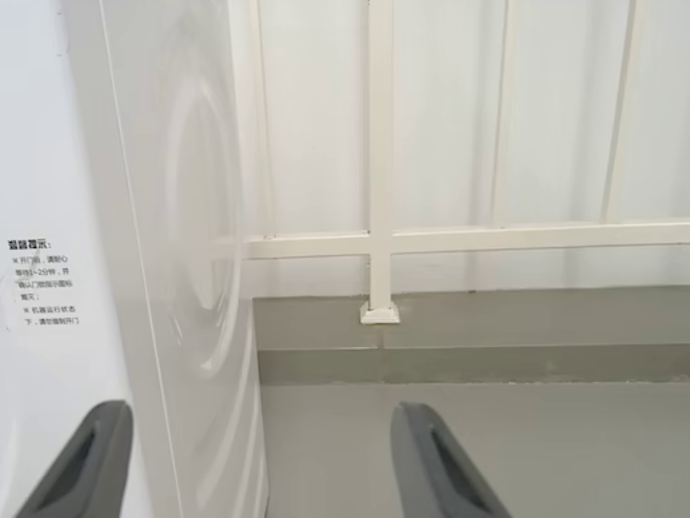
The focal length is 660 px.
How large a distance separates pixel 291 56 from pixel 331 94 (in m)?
0.102

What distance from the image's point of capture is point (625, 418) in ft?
3.656

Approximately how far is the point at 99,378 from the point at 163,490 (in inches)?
3.75

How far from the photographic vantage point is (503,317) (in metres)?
1.352

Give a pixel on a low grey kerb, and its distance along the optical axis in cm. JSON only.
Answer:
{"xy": [590, 334], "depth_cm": 125.2}

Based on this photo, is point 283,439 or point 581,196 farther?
point 581,196

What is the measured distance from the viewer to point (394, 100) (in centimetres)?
133.9

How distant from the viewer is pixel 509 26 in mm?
1244

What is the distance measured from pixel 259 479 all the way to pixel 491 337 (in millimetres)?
601

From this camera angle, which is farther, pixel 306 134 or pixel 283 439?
pixel 306 134

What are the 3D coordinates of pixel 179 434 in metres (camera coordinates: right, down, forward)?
(-0.112, 0.118, 0.423)

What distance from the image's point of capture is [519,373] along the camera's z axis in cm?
123.2

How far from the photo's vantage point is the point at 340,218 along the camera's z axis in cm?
138.4

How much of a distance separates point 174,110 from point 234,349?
280mm

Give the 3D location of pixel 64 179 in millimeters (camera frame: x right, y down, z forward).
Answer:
(-133, -39, 304)

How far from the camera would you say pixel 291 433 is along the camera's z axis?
3.523 feet

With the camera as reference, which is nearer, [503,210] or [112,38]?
[112,38]

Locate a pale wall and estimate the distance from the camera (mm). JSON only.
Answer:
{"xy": [574, 60], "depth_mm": 1314}

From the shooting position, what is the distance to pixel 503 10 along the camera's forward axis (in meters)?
1.298

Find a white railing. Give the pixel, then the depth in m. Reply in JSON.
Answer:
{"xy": [590, 231], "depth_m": 1.320}
